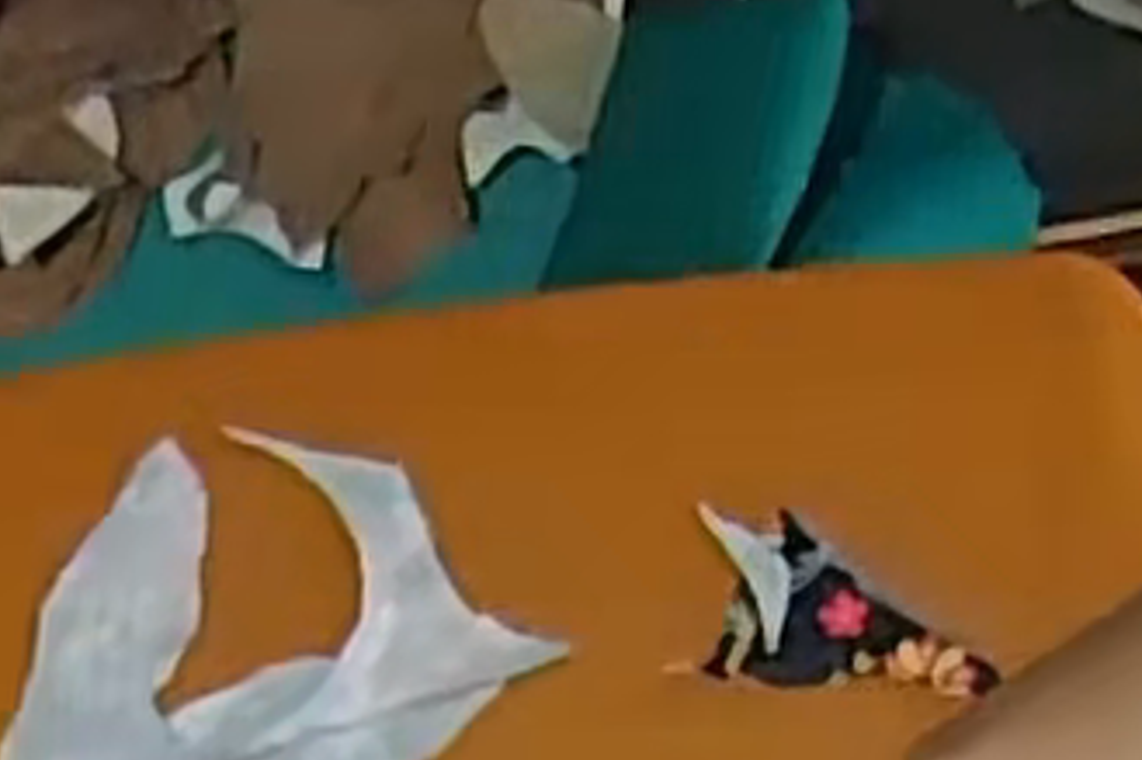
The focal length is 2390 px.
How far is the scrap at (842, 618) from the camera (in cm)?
63.3
